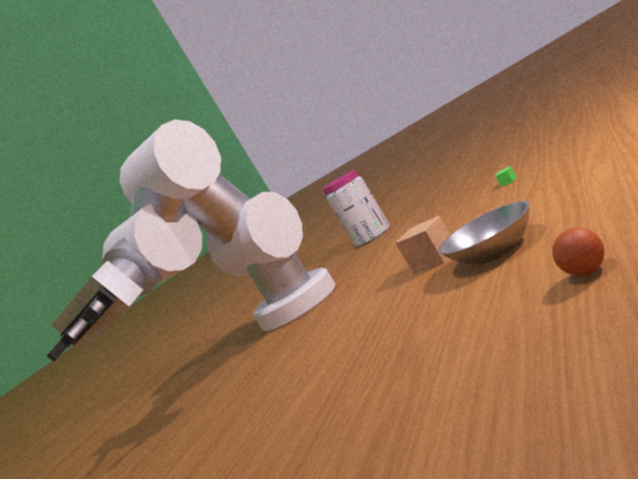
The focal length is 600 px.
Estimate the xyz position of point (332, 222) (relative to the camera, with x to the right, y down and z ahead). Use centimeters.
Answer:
(4.2, -5.4, 185.2)

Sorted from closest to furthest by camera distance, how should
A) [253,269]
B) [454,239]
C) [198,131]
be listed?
[454,239]
[198,131]
[253,269]

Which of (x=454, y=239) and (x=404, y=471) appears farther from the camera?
(x=454, y=239)

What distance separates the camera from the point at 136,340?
6.226 feet

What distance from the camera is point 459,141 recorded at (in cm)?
193.1

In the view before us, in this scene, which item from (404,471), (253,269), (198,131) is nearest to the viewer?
(404,471)

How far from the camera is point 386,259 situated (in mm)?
958

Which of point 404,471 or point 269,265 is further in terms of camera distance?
point 269,265

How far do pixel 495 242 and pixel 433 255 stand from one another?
0.137 meters

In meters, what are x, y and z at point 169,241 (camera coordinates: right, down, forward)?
(-0.217, 0.004, 0.873)

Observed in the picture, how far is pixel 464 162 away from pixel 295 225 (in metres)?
0.648

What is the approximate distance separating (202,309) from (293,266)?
78.4 centimetres

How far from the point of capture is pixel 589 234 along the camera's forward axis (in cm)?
48.0

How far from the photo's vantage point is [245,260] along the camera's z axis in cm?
94.0

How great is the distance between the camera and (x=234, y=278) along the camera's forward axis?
1.931m

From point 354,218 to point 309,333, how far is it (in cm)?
39.8

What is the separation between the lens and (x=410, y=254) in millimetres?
776

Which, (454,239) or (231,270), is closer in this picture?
(454,239)

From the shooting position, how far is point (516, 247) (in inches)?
25.75

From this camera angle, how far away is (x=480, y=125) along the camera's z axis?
6.559 ft

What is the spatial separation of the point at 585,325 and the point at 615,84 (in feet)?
3.337

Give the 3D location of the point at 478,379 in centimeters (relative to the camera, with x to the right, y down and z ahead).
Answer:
(11.6, 10.2, 43.6)

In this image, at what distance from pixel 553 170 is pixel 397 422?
57.2 cm
